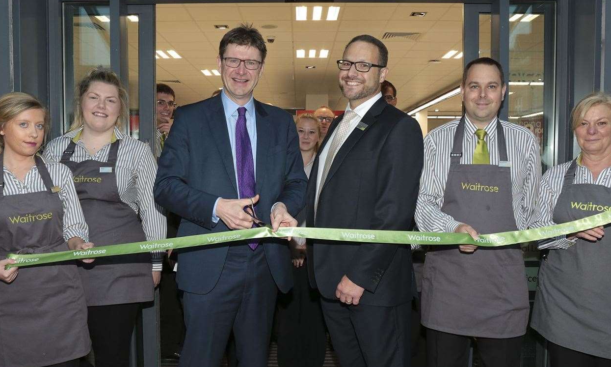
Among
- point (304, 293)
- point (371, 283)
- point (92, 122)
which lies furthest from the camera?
point (304, 293)

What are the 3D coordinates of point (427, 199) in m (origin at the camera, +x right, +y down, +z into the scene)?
(0.61, 0.08, 2.59)

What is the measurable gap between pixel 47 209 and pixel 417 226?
5.77 feet

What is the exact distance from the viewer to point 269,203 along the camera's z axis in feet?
7.99

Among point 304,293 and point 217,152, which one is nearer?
point 217,152

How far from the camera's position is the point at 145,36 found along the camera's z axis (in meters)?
3.33

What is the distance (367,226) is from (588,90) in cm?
162

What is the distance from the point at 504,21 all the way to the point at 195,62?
9.76m

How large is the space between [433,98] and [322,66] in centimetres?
640

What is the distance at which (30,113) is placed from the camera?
2422 millimetres

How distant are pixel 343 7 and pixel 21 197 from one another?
20.1 feet

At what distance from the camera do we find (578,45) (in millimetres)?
3005

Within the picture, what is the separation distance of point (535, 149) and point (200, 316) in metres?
1.79

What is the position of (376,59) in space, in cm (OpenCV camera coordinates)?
(34, -59, 248)

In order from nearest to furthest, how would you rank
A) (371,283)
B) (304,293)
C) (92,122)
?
(371,283), (92,122), (304,293)

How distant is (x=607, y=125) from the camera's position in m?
2.41

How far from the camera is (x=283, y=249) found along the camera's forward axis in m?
2.48

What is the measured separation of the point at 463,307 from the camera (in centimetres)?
249

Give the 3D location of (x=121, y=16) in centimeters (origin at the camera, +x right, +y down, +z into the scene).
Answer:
(-113, -103, 325)

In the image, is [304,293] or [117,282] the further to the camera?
[304,293]

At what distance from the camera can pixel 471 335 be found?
2.46 meters

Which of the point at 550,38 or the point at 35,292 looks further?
the point at 550,38

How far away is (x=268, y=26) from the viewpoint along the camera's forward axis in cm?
887
